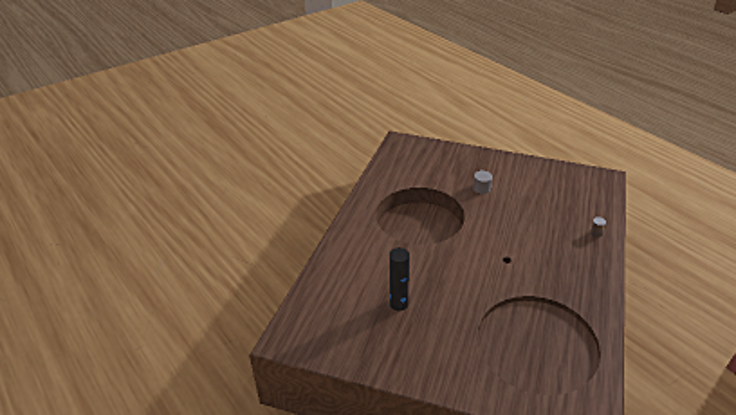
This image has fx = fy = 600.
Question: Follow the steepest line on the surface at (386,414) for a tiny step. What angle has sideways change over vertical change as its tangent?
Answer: 0 deg

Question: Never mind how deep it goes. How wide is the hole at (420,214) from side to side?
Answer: 0.047 m

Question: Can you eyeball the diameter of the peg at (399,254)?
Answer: 0.008 m

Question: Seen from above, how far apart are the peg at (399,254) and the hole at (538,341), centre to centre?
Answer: 0.062 m

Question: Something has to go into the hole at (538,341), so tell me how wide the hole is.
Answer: 0.051 m

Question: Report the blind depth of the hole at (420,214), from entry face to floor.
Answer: 0.011 m

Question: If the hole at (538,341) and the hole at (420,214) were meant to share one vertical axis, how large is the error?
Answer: 0.095 m

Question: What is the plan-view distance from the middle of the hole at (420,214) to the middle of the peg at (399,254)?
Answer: 0.063 m

